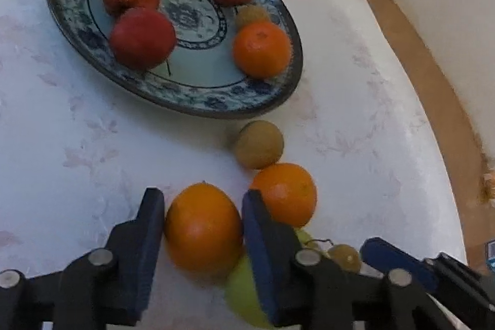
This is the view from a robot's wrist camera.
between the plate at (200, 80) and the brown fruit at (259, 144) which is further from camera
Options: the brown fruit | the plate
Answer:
the plate
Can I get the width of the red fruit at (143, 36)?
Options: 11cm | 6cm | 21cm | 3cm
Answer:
3cm
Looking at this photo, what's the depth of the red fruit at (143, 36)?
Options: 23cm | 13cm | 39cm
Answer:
13cm
